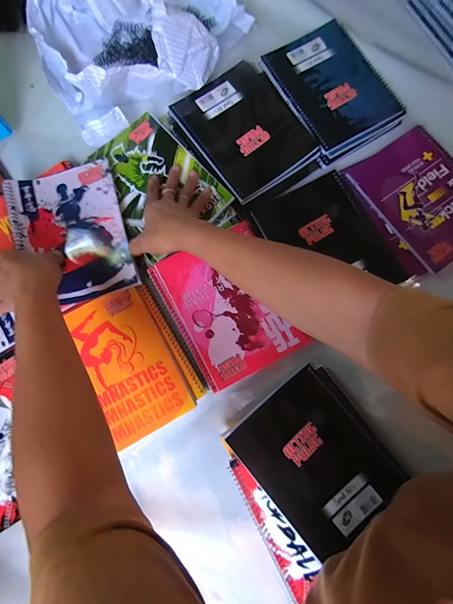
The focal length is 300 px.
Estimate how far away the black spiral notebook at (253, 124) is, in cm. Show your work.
Edges: (210, 82), (283, 179)
Real size ≈ 18.7 cm
Size in the image = √((283 − 210)² + (179 − 82)²) = 121 px
Distance from the camera = focal length × real size / size in the image = 300 × 18.7 / 121 = 46.4 cm
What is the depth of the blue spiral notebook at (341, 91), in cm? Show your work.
Edges: (299, 38), (369, 141)
Real size ≈ 19.9 cm
Size in the image = √((369 − 299)² + (141 − 38)²) = 125 px
Distance from the camera = focal length × real size / size in the image = 300 × 19.9 / 125 = 47.8 cm
